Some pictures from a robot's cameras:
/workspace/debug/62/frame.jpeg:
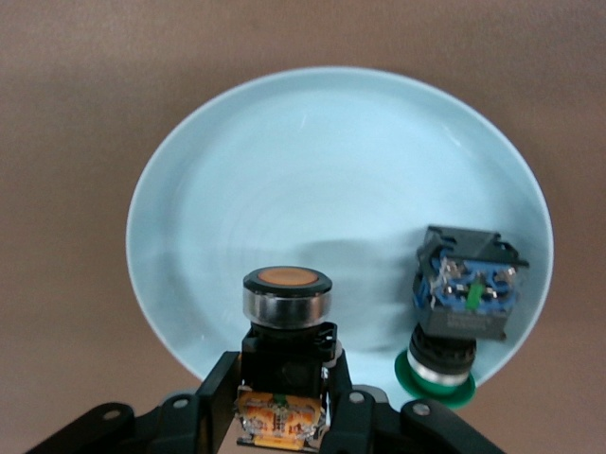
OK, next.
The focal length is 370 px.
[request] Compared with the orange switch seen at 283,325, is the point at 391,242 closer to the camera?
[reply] Nope.
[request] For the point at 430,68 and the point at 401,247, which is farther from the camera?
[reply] The point at 401,247.
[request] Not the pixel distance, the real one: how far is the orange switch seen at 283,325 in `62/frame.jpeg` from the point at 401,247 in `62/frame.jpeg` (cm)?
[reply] 6.9 cm.
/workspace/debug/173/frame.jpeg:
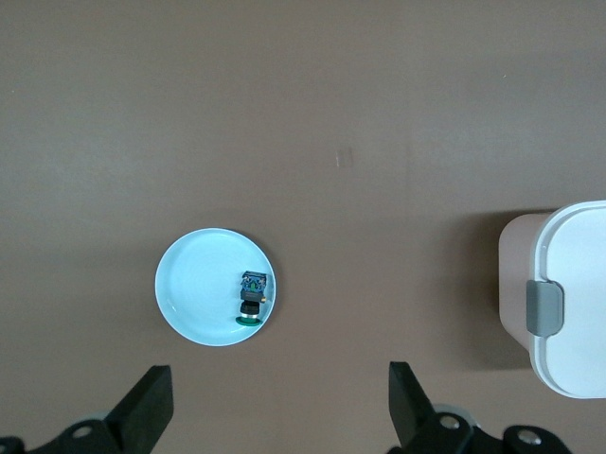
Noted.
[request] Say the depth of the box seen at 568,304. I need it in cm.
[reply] 41.5 cm.
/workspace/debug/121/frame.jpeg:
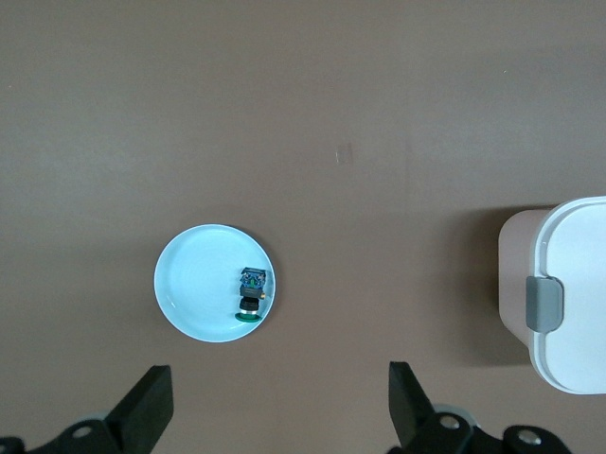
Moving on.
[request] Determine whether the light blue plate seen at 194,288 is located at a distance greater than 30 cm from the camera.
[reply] Yep.
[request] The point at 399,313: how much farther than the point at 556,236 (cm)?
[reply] 17.1 cm.
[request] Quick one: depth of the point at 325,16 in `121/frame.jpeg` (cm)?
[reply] 52.7 cm.
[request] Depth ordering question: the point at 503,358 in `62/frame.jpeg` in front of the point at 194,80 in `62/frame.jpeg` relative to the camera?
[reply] Nope.
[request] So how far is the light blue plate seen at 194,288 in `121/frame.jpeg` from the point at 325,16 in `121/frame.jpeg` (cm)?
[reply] 45.2 cm.
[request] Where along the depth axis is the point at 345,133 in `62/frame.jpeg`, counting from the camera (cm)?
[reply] 14.7 cm.
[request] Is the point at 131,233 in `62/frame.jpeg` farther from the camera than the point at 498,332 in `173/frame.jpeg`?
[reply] Nope.
